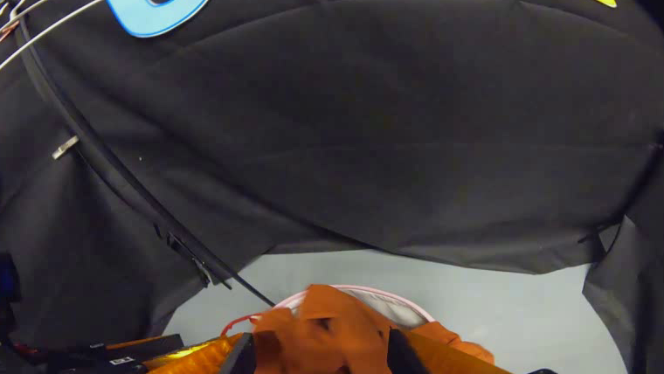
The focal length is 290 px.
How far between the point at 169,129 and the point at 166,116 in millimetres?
52

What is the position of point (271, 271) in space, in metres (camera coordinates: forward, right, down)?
(1.175, -0.271, 0.426)

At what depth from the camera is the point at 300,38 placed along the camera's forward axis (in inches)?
17.03

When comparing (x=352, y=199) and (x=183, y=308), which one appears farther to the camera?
(x=183, y=308)

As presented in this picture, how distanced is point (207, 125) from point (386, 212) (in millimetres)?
558

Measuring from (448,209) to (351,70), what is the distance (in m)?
0.478

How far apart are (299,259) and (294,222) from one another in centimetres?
23.6

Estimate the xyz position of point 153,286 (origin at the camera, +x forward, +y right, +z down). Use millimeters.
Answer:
(1111, -901, 548)

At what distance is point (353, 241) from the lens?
1046mm

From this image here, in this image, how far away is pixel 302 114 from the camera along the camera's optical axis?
578 mm

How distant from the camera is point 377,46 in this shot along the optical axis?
0.423 m

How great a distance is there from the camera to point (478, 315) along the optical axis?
2.429 feet

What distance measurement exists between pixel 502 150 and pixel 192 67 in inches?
27.52

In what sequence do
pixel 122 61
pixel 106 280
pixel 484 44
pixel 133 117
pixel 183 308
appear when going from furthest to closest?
1. pixel 183 308
2. pixel 106 280
3. pixel 133 117
4. pixel 122 61
5. pixel 484 44

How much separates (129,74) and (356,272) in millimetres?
1063

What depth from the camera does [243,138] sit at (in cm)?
66.5

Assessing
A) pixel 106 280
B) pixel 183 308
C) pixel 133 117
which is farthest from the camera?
pixel 183 308

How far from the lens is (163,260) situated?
3.575 ft

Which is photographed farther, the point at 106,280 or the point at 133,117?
the point at 106,280

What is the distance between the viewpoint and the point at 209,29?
1.408 ft

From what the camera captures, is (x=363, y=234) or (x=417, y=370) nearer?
(x=417, y=370)

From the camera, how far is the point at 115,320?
897 mm

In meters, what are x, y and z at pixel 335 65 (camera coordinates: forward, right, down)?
(0.471, 0.010, -0.254)
